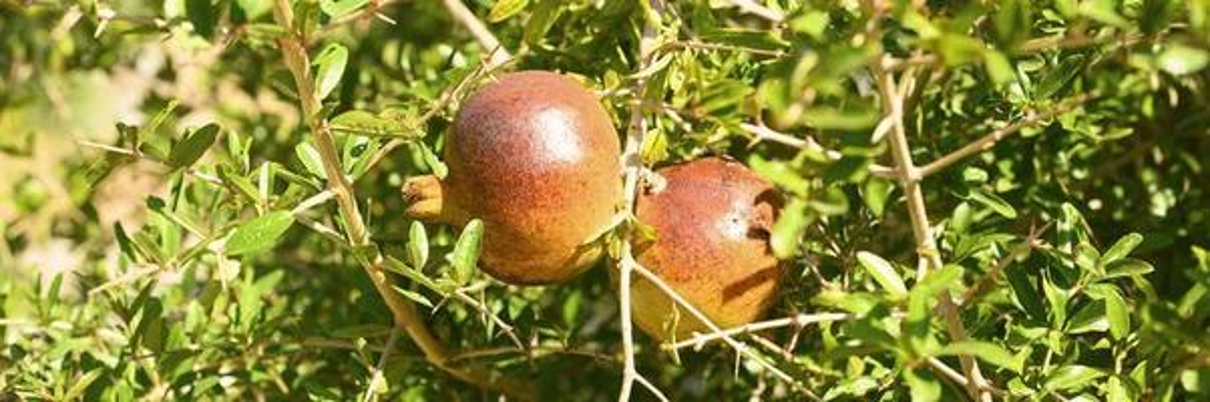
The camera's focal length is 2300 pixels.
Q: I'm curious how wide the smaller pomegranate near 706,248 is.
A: approx. 2.7 inches
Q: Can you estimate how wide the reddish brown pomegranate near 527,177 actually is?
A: approx. 3.1 inches
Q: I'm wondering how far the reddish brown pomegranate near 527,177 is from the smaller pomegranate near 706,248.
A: approx. 2.9 inches
